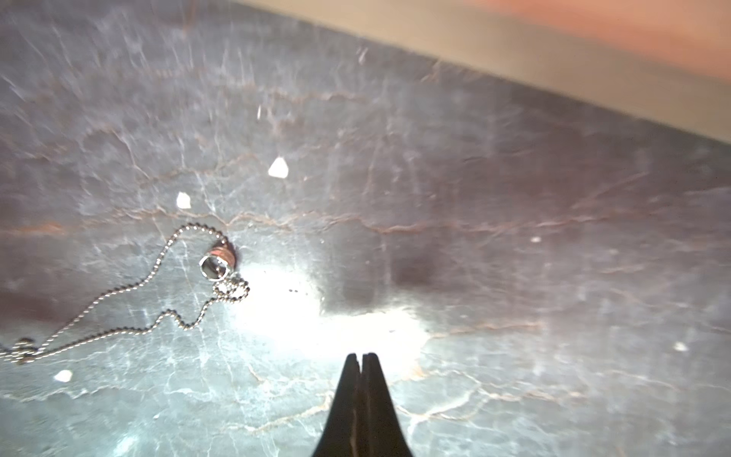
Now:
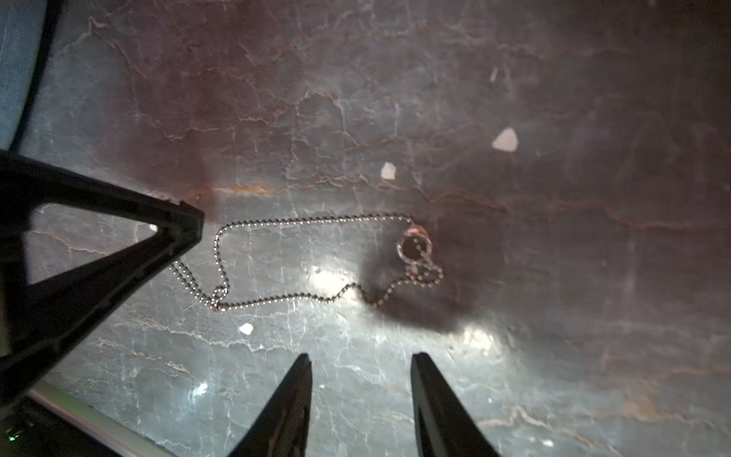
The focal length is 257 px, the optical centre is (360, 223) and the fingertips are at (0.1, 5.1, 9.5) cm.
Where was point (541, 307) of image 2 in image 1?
[332, 305]
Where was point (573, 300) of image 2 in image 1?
[353, 295]
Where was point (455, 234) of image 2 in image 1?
[252, 252]
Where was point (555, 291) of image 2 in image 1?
[339, 290]
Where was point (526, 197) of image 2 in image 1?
[303, 215]
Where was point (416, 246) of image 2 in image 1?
[220, 267]
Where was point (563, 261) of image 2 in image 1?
[339, 264]
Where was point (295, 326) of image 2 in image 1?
[117, 362]
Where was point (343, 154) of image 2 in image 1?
[137, 187]
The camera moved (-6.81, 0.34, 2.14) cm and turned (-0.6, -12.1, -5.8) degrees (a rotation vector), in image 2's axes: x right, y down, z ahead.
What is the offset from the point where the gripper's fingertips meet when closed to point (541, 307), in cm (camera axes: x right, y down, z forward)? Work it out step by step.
In image 1: (332, 305)
Lens distortion: small
Corrected for the turn = (332, 305) rotated by (0.6, 12.1, 5.8) degrees = (378, 301)
Parallax in x = 378 − 541 = -163 px
Pixels from centre = 378 − 360 = 18 px
Depth = (focal length × move right − pixels from centre × move ahead) ÷ parallax = (257 × (-6.81) − 18 × 2.14) ÷ (-163) = (-1750.17 − 38.52) ÷ (-163) = -1788.69 ÷ (-163) = 11.0 cm
Right of the camera ≈ 7.8 cm
Down from the camera ≈ 3.4 cm
Offset = (right, down, depth) − fingertips = (7.8, 3.4, 11.0) − (0.1, 5.1, 9.5) = (7.7, -1.7, 1.5) cm
Between the fingers? no
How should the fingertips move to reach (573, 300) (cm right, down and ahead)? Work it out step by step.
In image 1: (353, 295)
Lens distortion: small
Corrected for the turn = (353, 295) rotated by (0.6, 12.1, 5.8) degrees = (400, 295)
Parallax in x = 400 − 573 = -173 px
Pixels from centre = 400 − 360 = 40 px
Depth = (focal length × move right − pixels from centre × move ahead) ÷ parallax = (257 × (-6.81) − 40 × 2.14) ÷ (-173) = (-1750.17 − 85.6) ÷ (-173) = -1835.77 ÷ (-173) = 10.6 cm
Right of the camera ≈ 8.8 cm
Down from the camera ≈ 3.0 cm
Offset = (right, down, depth) − fingertips = (8.8, 3.0, 10.6) − (0.1, 5.1, 9.5) = (8.7, -2.1, 1.1) cm
Between the fingers? no
